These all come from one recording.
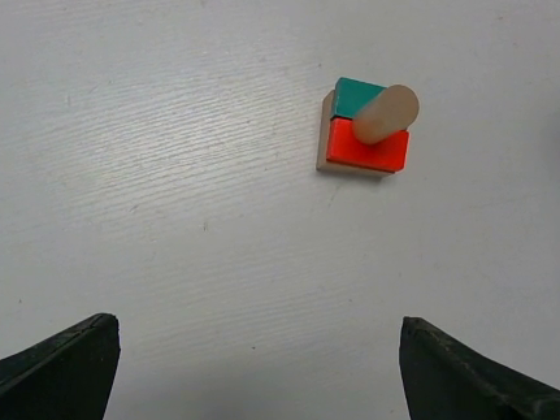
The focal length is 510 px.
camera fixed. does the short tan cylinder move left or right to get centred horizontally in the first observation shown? Left.
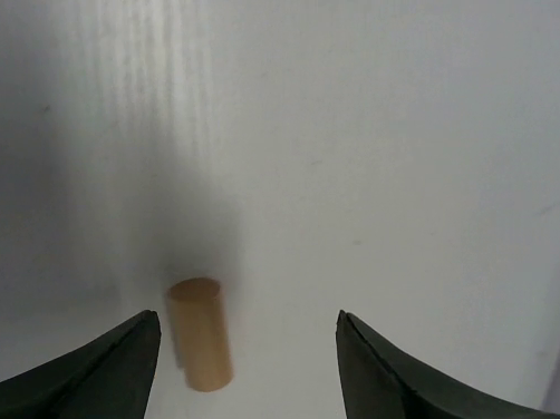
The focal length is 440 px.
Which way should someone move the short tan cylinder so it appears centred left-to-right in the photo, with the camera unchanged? Right.
